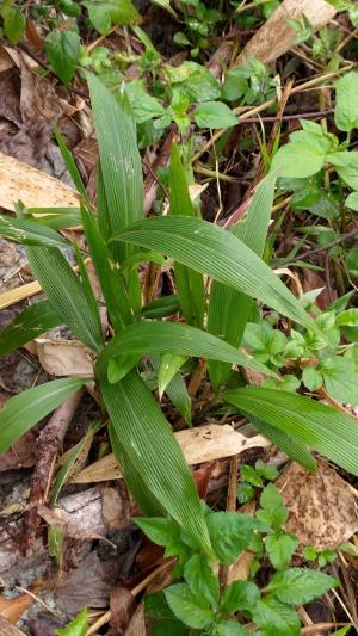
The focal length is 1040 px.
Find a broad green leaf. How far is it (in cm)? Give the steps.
Position in the image: (232, 298)
Opposite edges: (213, 382), (272, 172)
Size in pixels = √((272 − 213)² + (382 − 172)²) = 218 px
True size ≈ 18.6 cm
Depth = focal length × true size / size in pixels = 1040 × 18.6 / 218 = 88.7 cm
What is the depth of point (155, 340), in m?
0.806
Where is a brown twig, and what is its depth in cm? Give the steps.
Position in the image: (47, 463)
Opposite edges: (24, 550), (80, 389)
Size in pixels = √((80 − 24)² + (550 − 389)²) = 170 px
True size ≈ 15.0 cm
Depth = focal length × true size / size in pixels = 1040 × 15.0 / 170 = 91.8 cm
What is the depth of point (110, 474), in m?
0.908
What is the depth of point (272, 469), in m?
0.918
